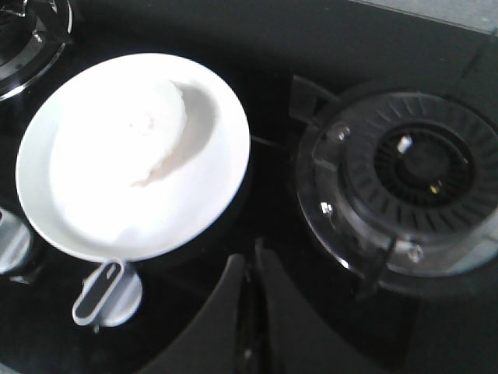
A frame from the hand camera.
How wide must the gripper open to fit around the plate seen at (205, 195), in inches?
7.2 inches.
